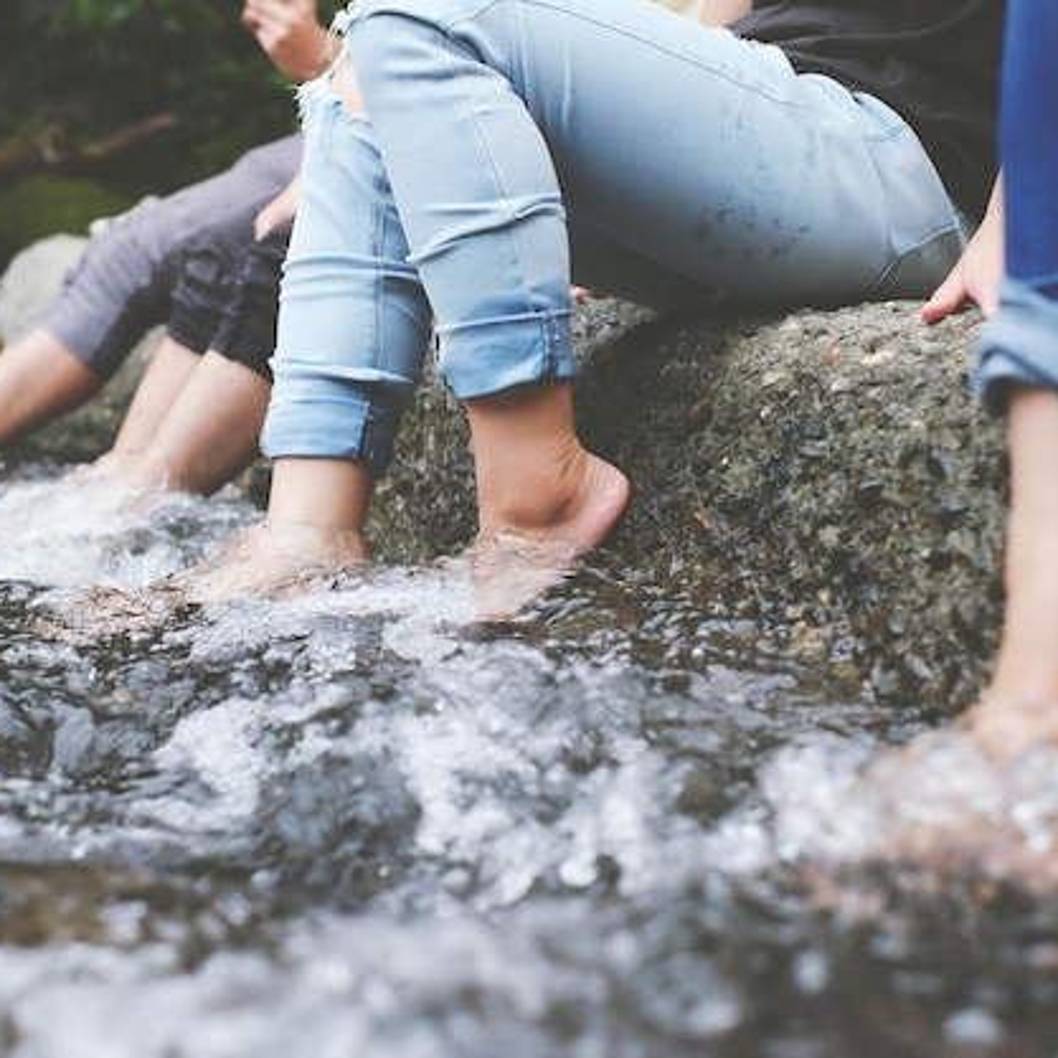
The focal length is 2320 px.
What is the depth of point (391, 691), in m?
1.90
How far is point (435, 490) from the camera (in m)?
2.67
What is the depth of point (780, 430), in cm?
211.7
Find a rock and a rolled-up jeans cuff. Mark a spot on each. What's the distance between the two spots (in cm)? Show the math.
Rock: at (777, 480), depth ≈ 210.2 cm
Rolled-up jeans cuff: at (331, 422), depth ≈ 221.4 cm
Offset in the image plane ≈ 41.0 cm
Depth offset = 221.4 - 210.2 = 11.2 cm
Distance = √(offset in the image plane² + depth offset²) = √(41.0² + 11.2²) = 42.5 cm
